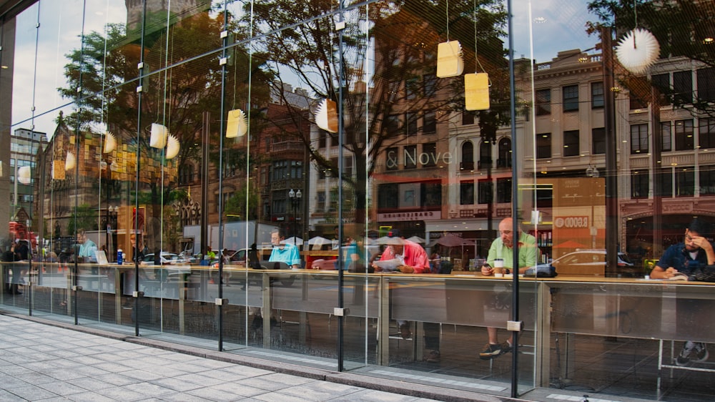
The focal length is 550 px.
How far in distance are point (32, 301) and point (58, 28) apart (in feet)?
20.1

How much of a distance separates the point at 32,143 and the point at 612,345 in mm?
13402

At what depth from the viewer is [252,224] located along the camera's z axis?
8695mm

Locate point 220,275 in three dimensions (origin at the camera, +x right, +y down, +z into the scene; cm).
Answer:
(-195, 105, 776)

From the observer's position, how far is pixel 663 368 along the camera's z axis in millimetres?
5355

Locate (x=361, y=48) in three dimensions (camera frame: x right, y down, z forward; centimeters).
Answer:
(6, -230, 822)

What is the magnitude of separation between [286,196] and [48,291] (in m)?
5.71

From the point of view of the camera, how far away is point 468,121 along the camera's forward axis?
56.6ft

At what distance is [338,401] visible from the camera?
4.82 metres

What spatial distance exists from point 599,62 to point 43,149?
551 inches

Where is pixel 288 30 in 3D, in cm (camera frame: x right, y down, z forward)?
(-105, -260, 832)

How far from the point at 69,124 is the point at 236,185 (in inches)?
220

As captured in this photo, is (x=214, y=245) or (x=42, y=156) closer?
(x=214, y=245)

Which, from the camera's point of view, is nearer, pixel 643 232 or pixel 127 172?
pixel 127 172

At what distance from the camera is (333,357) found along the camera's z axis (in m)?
6.60

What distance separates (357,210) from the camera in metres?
7.79

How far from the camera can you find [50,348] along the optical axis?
763cm

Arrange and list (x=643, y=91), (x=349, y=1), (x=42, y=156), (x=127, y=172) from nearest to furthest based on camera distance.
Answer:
(x=349, y=1)
(x=127, y=172)
(x=42, y=156)
(x=643, y=91)

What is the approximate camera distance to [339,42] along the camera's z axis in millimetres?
7062

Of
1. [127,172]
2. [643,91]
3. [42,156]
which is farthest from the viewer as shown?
[643,91]

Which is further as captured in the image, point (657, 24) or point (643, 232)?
point (643, 232)

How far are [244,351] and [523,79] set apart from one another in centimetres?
489

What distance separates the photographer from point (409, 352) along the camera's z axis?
6.04 meters
